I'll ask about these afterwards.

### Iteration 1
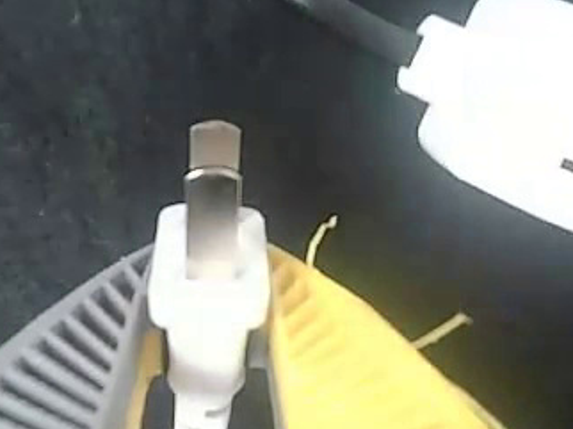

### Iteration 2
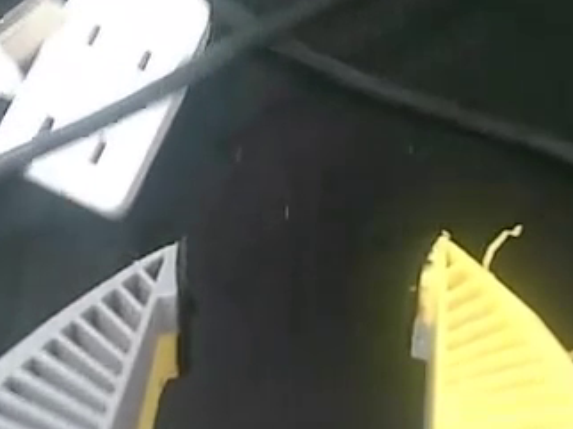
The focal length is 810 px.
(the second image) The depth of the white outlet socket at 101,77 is 168 millimeters.
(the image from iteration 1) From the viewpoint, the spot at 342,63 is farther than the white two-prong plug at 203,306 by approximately 25 millimeters.
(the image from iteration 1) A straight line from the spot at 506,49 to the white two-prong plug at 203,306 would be 58 millimeters long.
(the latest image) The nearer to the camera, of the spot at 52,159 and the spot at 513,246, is the spot at 52,159.
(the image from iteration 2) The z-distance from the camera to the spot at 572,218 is 198 millimeters.
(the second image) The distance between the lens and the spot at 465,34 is 200 millimeters.
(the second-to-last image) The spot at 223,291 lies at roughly 109 millimeters from the camera.
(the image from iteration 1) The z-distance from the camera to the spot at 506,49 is 118 millimeters.
